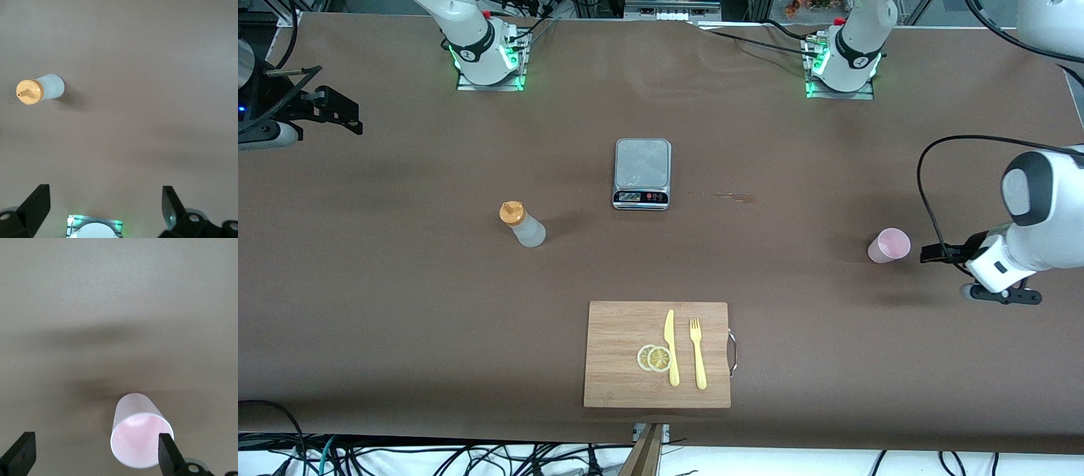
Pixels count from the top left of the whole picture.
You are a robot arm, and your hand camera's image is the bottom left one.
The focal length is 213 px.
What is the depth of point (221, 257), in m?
0.276
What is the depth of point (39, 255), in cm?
26.9
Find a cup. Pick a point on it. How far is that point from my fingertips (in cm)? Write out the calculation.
Where the fingertips would meet: pixel (98, 438), depth ≈ 16.4 cm
Cup: pixel (138, 437), depth ≈ 30.5 cm
Ahead = object depth − fingertip depth = 30.5 − 16.4 = 14.1 cm
Right of the fingertips ≈ 4.9 cm
Down from the fingertips ≈ 5.3 cm
Total distance = √(ahead² + right² + down²) = √(14.1² + 4.9² + 5.3²) = 15.8 cm
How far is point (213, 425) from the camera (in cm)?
33.9
